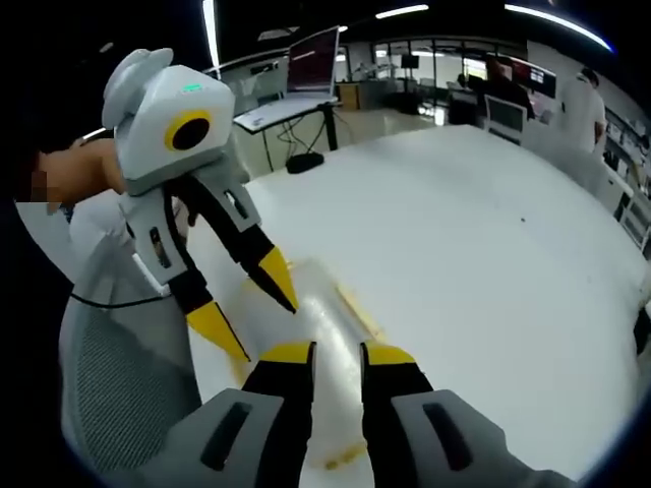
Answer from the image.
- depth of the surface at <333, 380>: 0.185 meters
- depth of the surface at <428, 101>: 3.750 meters
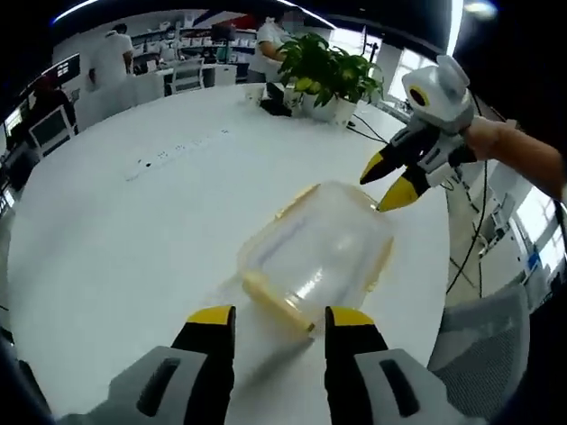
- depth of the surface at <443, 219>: 0.393 meters
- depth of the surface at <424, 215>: 0.373 meters
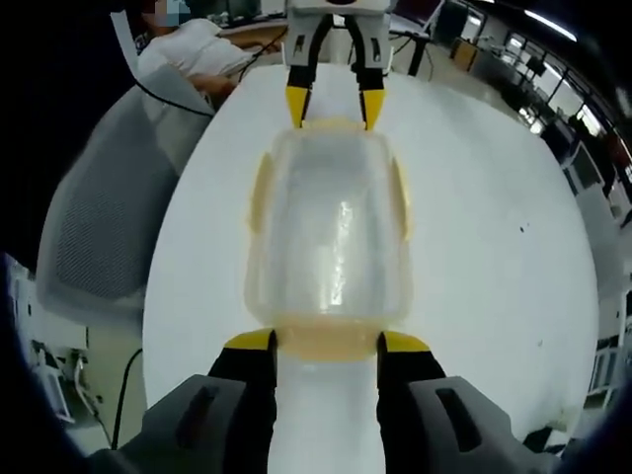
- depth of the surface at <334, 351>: 0.117 meters
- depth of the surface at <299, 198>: 0.197 meters
